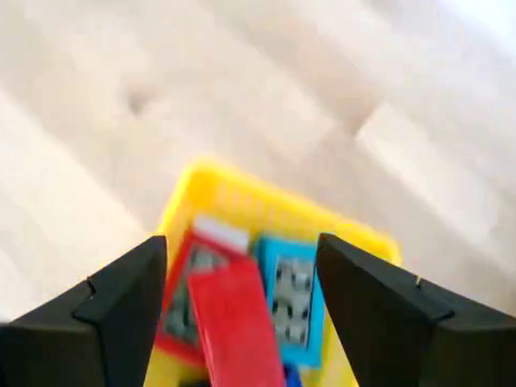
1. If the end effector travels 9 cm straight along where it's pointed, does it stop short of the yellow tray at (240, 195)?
No
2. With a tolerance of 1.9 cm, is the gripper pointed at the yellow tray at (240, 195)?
Yes
